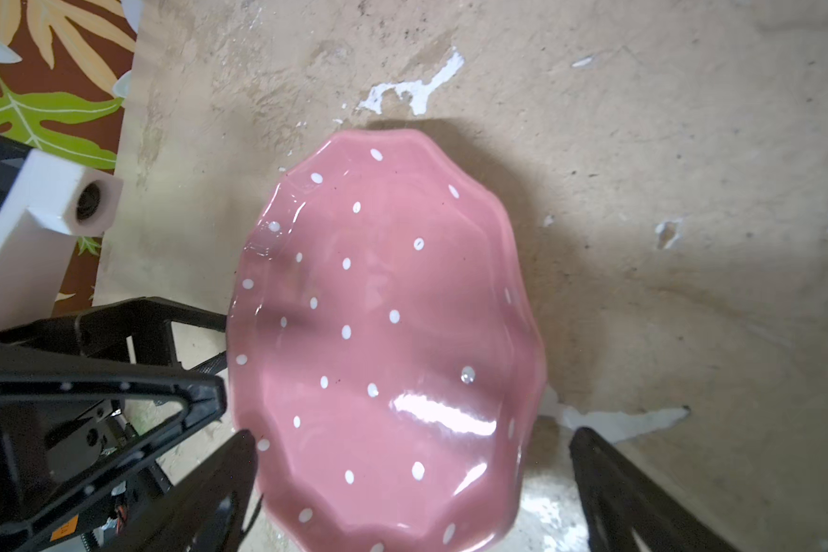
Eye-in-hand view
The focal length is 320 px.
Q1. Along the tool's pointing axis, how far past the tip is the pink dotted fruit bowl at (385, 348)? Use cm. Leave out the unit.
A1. 5.9

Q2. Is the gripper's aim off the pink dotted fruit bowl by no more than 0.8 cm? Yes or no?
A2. No

